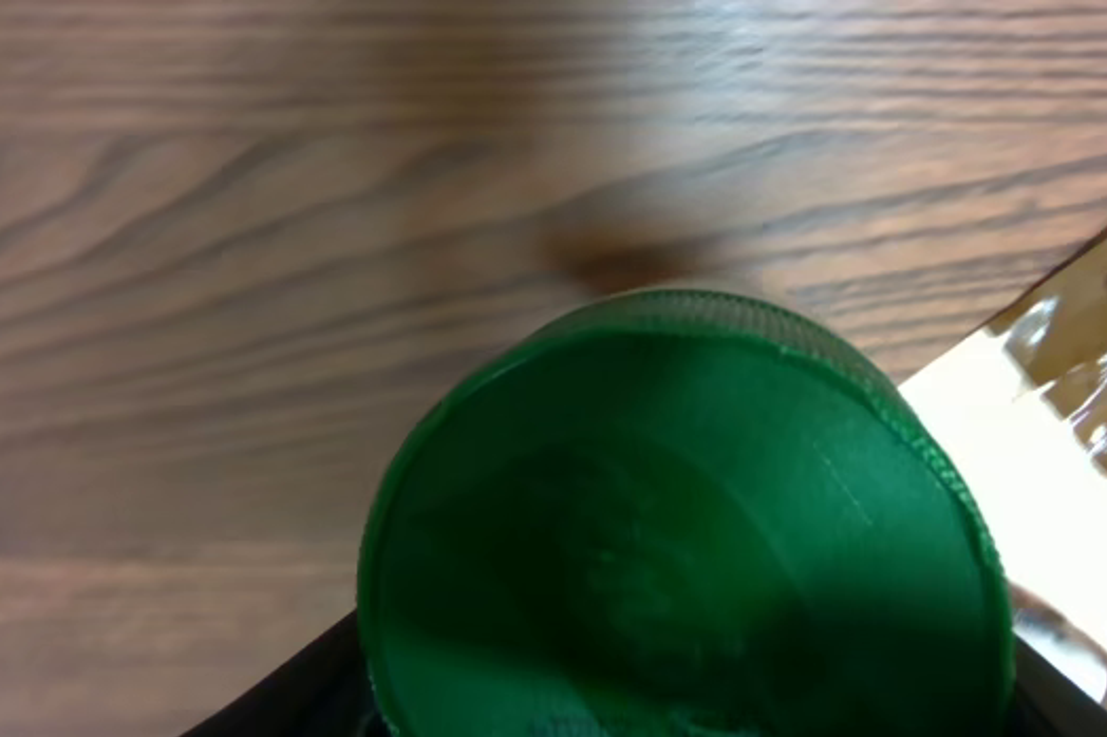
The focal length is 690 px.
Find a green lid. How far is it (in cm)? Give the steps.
Location: (681, 577)
Edges: (368, 524), (983, 524)
Size in pixels = 983 - 368 = 615 px
Physical size: about 5.9 cm
Depth = focal length * physical size / size in pixels = 690 * 5.9 / 615 = 6.6 cm
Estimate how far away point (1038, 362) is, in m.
0.188
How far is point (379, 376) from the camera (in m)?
0.191
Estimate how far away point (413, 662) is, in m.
0.070
